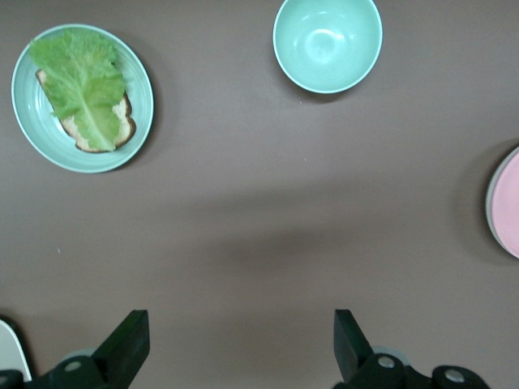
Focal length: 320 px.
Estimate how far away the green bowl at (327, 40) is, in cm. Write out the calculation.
Real size ≈ 13.2 cm
Edge pixels: (274, 46), (380, 46)
Size in pixels = 380 - 274 = 106 px
Depth = focal length * real size / size in pixels = 320 * 13.2 / 106 = 39.8 cm
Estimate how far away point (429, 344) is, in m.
0.51
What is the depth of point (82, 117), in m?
0.43
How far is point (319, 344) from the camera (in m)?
0.52
